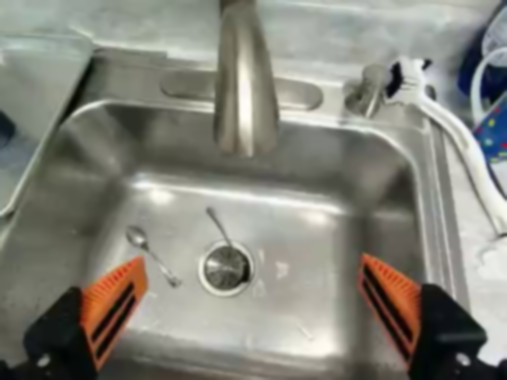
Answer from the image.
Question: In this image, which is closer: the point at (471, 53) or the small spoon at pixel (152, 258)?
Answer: point at (471, 53)

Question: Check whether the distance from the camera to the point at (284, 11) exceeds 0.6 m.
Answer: No.

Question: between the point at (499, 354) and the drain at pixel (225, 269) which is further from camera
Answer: drain at pixel (225, 269)

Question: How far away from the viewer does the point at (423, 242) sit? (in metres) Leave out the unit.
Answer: 0.353

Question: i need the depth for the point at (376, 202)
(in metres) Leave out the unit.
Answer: 0.476

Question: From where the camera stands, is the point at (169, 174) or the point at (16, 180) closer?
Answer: point at (16, 180)

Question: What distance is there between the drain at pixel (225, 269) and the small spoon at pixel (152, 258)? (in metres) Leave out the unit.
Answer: 0.152

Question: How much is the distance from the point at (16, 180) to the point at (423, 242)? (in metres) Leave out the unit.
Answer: 0.558

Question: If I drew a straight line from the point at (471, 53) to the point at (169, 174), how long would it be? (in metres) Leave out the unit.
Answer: 0.554

